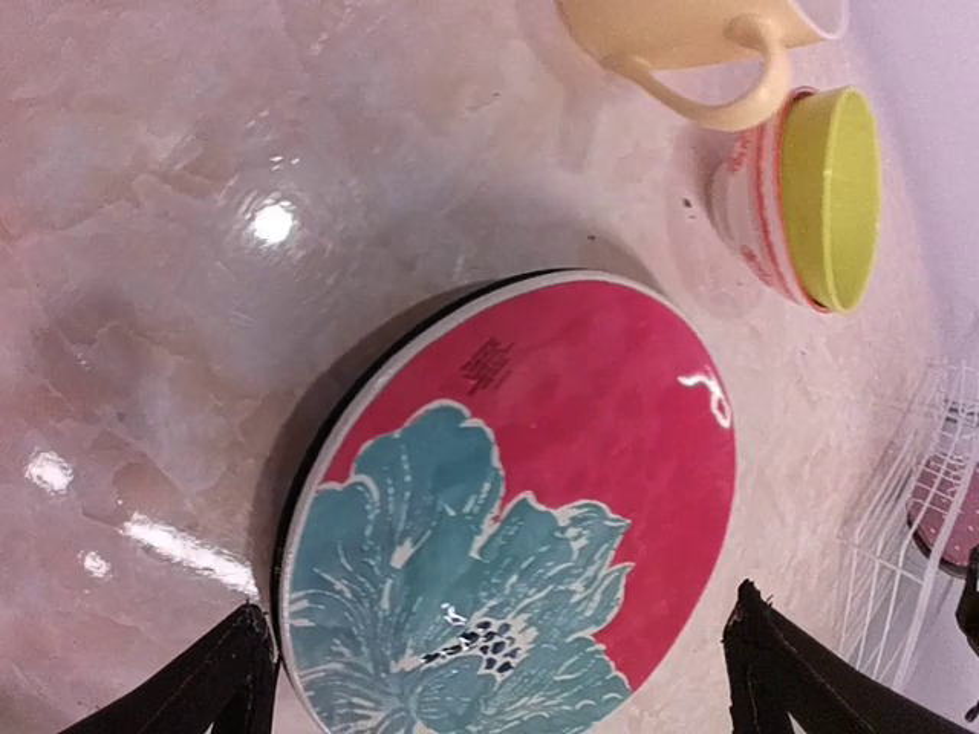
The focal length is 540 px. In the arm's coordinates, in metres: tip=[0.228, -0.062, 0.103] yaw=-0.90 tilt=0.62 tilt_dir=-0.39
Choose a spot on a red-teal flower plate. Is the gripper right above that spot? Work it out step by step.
Red-teal flower plate: at (513, 520)
Going straight down, the gripper lands at: (368, 509)
Offset right in the picture ≈ 0.057 m
Offset up in the picture ≈ -0.022 m
Picture right, in the arm's axes = (cos(yaw), sin(yaw)) = (cos(-0.90), sin(-0.90)) = (0.622, -0.783)
Picture up, in the arm's axes = (-sin(yaw), cos(yaw)) = (0.783, 0.622)
Move = offset right × picture right + offset up × picture up = 0.057 × (0.622, -0.783) + (-0.022) × (0.783, 0.622) = (0.018, -0.058) m
New position = tip + move = (0.228, -0.062) + (0.018, -0.058) = (0.246, -0.120) m
Distance to move = √(0.018² + (-0.058)²) = 0.061 m
Lined up (within 0.02 m)? 0.061 ≥ 0.02, so no
